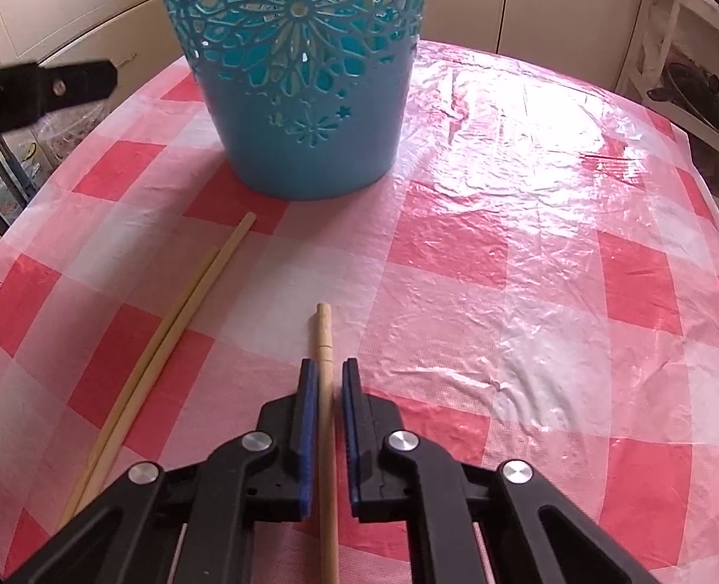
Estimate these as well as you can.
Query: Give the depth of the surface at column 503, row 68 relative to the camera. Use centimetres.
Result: Looks like 27.3 cm.
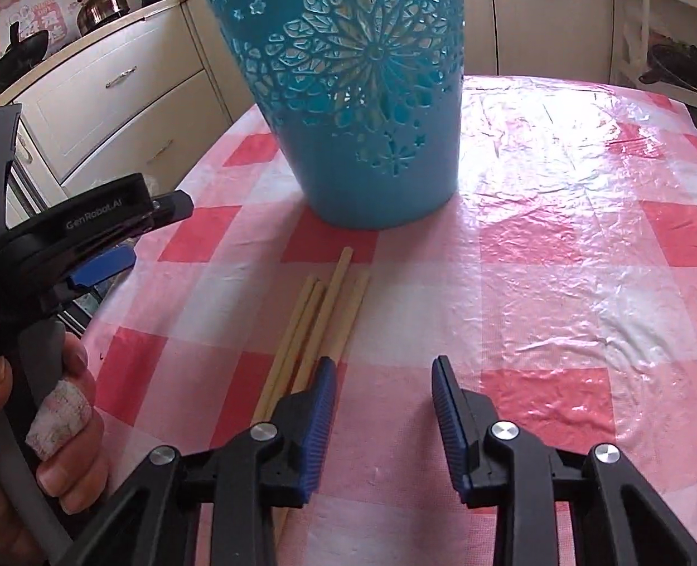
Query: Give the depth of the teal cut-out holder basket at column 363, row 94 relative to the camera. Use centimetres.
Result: Looks like 12.7 cm.
